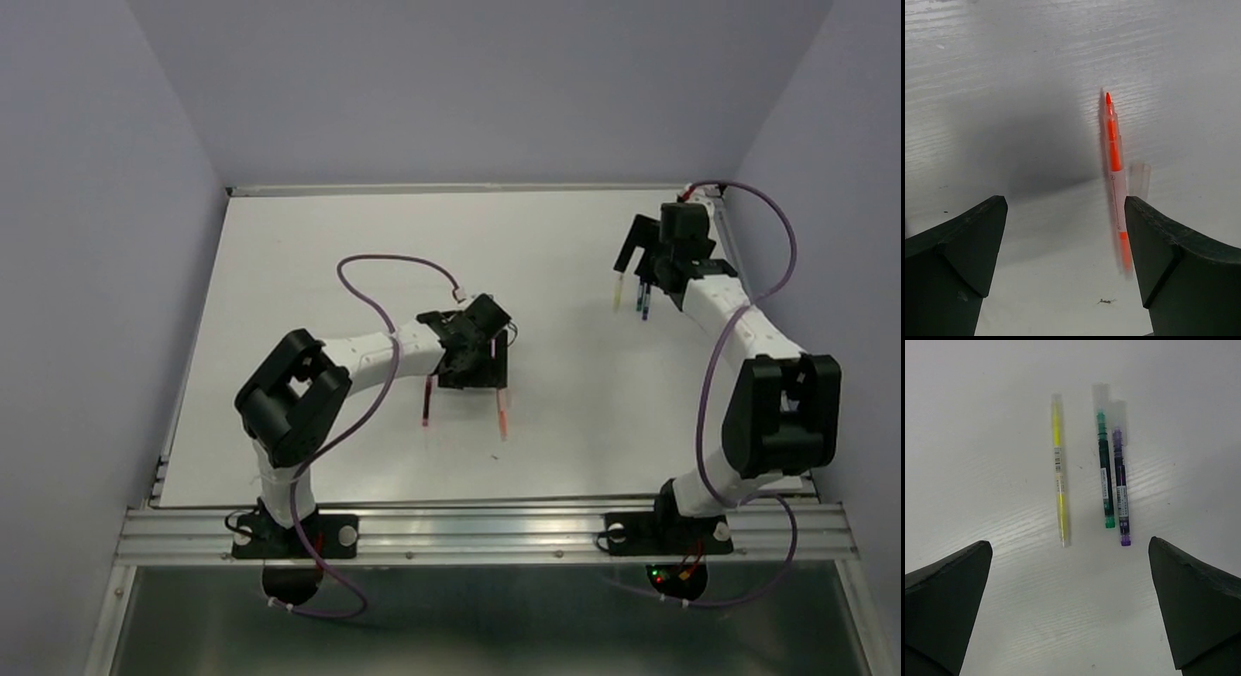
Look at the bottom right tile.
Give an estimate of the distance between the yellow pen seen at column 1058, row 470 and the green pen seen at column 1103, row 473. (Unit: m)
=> 0.045
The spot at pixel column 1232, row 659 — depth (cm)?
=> 7.1
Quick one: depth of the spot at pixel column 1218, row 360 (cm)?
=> 25.7
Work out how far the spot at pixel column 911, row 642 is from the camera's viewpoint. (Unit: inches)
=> 3.2
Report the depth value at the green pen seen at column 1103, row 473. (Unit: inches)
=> 10.6
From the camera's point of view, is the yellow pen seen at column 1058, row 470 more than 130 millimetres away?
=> Yes
